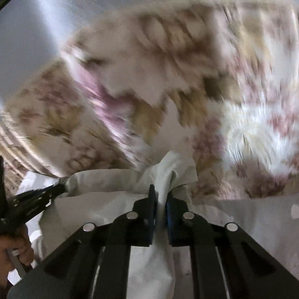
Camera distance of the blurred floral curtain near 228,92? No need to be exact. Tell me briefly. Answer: Its depth is about 7 in.
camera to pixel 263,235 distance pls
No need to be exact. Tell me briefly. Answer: About 4 in.
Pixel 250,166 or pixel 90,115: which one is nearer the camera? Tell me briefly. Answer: Pixel 250,166.
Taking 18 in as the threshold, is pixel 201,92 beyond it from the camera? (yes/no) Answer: no
